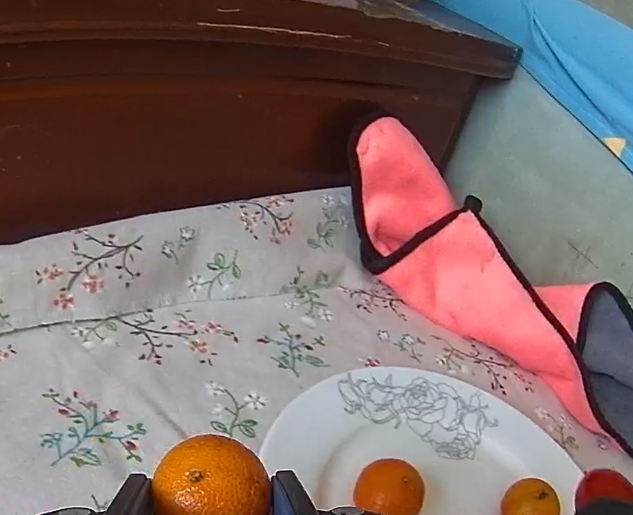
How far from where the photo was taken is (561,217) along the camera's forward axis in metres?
0.46

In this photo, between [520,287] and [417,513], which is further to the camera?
[520,287]

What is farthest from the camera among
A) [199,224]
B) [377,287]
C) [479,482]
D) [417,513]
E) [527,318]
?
[377,287]

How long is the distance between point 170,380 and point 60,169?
0.13 m

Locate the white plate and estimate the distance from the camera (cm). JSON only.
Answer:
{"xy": [312, 431], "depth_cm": 28.1}

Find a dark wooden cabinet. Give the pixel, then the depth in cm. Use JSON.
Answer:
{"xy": [137, 129], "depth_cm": 32.4}

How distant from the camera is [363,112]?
426 mm

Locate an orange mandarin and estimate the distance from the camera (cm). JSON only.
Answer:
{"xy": [210, 497], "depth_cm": 12.6}

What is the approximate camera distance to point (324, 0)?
0.34m

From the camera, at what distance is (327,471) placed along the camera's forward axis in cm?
26.9

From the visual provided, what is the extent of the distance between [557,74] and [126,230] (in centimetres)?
35.2

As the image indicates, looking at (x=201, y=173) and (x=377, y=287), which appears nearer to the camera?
(x=201, y=173)

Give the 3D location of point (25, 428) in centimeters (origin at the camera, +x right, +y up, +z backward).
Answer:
(-13.3, -7.7, -24.2)

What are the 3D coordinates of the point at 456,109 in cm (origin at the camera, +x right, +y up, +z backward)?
(11.9, 12.6, -48.3)

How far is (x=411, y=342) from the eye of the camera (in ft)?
1.29

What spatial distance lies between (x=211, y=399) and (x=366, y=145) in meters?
0.21

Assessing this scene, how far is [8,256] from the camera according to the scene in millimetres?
284

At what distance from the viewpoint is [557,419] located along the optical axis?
38.0 centimetres

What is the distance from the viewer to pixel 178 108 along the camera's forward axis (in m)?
0.33

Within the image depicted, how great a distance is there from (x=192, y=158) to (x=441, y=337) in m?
0.21
